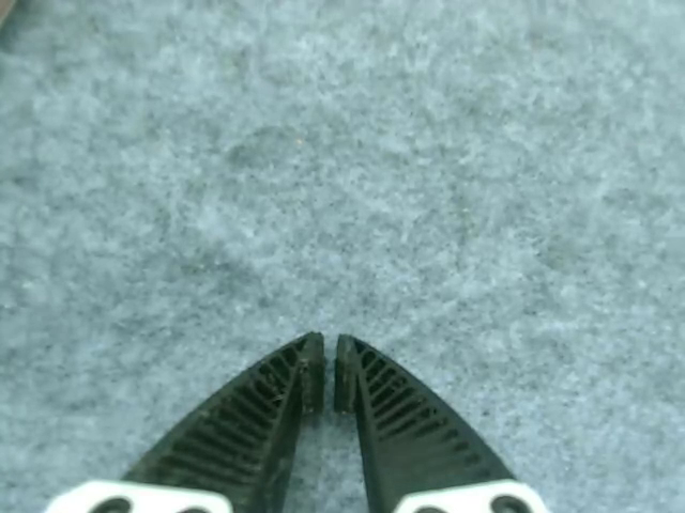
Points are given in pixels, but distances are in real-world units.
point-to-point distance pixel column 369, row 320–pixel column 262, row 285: 2.8 cm
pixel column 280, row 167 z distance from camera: 11.8 cm
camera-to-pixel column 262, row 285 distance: 11.7 cm
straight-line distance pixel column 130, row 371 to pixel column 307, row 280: 4.6 cm
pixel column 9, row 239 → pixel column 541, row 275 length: 12.9 cm
